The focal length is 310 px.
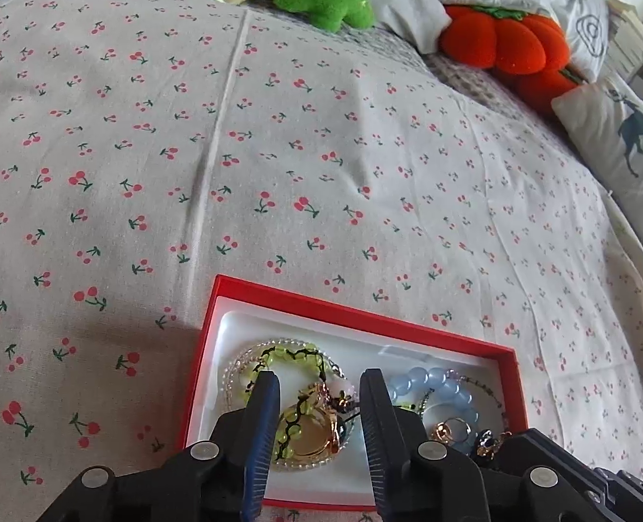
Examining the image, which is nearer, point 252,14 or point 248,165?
point 248,165

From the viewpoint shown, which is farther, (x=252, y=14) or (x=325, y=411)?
(x=252, y=14)

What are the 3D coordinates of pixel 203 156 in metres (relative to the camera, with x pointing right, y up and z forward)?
(-0.086, 0.077, 0.253)

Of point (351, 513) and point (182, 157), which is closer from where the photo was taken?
point (351, 513)

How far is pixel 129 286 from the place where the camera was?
0.183m

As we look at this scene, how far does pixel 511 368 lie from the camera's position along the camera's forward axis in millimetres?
195

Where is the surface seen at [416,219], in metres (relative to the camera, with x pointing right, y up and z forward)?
(0.083, 0.037, 0.313)

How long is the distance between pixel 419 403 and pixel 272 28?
38.5 centimetres

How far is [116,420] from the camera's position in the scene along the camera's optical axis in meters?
0.143

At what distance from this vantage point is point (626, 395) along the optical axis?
0.979ft

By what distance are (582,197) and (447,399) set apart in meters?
0.475

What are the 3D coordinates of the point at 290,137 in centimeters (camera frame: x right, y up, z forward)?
(-2.6, 10.6, 30.3)

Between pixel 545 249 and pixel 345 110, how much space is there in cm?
29.0

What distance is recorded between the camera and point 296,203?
0.255 meters

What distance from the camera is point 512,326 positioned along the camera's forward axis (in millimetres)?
289

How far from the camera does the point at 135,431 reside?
0.477ft

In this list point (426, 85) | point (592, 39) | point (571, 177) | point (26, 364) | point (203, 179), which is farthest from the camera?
point (592, 39)

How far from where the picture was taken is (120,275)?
0.183 meters

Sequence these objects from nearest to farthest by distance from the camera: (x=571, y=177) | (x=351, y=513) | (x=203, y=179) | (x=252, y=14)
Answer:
(x=351, y=513) < (x=203, y=179) < (x=252, y=14) < (x=571, y=177)

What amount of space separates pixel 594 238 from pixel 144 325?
1.934 ft

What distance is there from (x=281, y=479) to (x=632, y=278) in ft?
1.846

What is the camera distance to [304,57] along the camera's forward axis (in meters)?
0.339

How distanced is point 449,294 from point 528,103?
68.5 cm
